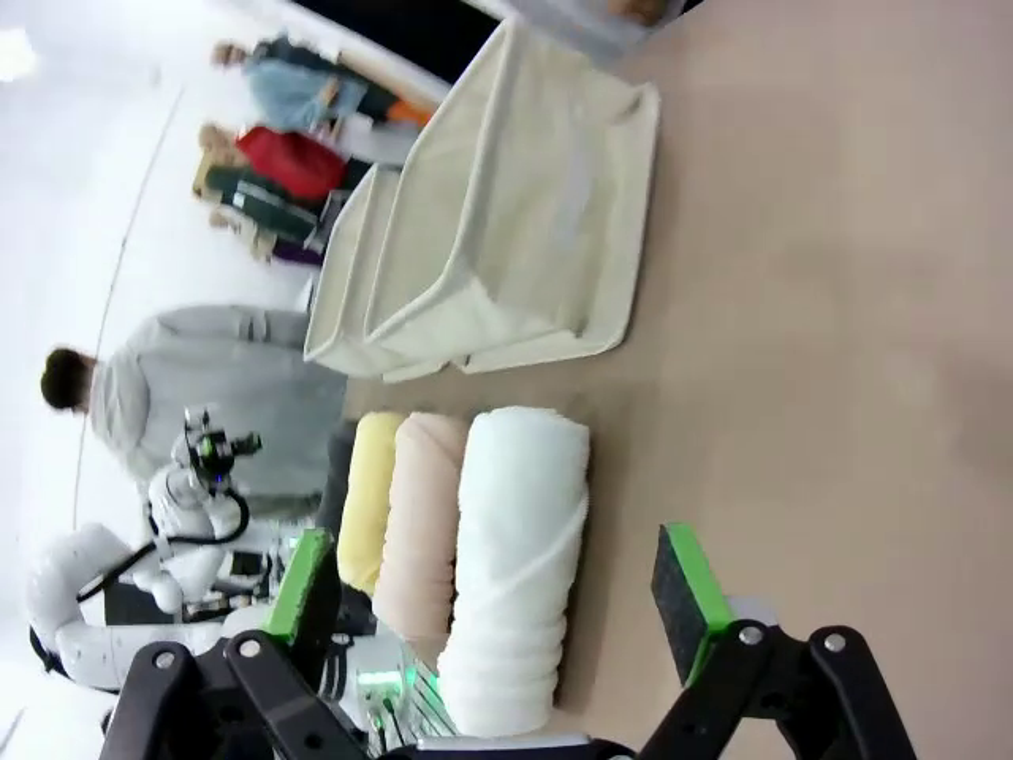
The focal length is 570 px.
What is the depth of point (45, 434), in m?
3.488
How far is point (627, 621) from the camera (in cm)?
32.1
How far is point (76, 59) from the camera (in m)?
2.993
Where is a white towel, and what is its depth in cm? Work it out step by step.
Location: (510, 561)
Opposite edges: (457, 566), (575, 580)
Size in pixels = √((575 − 457)² + (580 − 566)²) = 119 px
Real size ≈ 7.7 cm
Depth = focal length × real size / size in pixels = 570 × 7.7 / 119 = 36.9 cm
